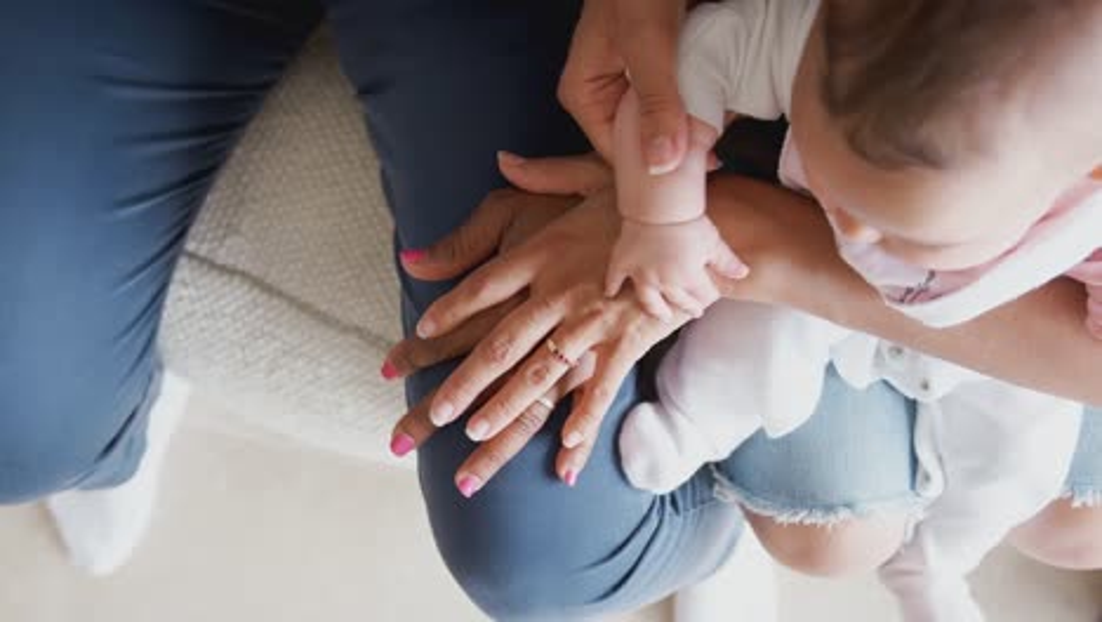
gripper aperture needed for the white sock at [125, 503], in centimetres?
Approximately 7.6 centimetres
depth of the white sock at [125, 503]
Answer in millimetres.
Approximately 1595 millimetres
